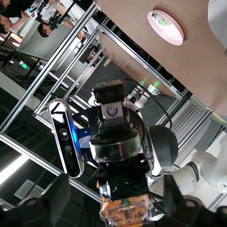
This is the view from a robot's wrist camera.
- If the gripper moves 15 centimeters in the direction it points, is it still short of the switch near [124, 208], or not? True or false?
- False
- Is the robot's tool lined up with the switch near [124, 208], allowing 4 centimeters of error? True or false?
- False
